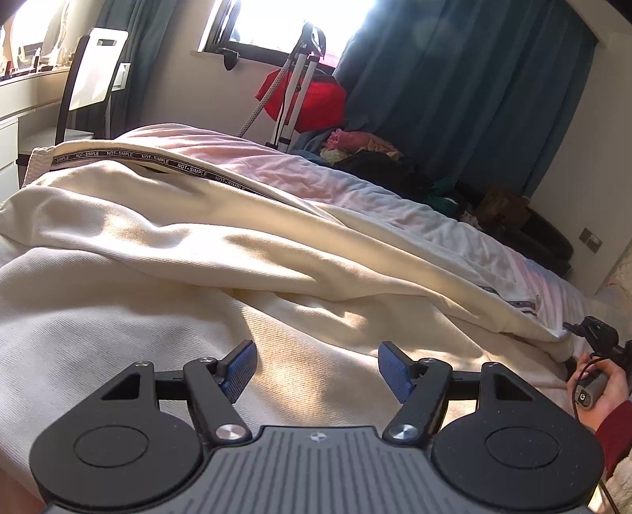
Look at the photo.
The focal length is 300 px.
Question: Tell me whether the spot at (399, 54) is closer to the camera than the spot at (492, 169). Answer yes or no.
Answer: Yes.

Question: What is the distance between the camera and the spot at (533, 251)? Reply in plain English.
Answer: The z-distance from the camera to the spot at (533, 251) is 1155 millimeters.

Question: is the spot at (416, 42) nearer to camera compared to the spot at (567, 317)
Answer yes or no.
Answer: No.

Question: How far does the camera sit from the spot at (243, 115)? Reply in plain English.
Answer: From where the picture was taken, the spot at (243, 115) is about 1432 millimeters away.

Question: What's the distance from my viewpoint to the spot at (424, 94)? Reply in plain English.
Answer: The distance between the lens and the spot at (424, 94) is 1340 millimeters.

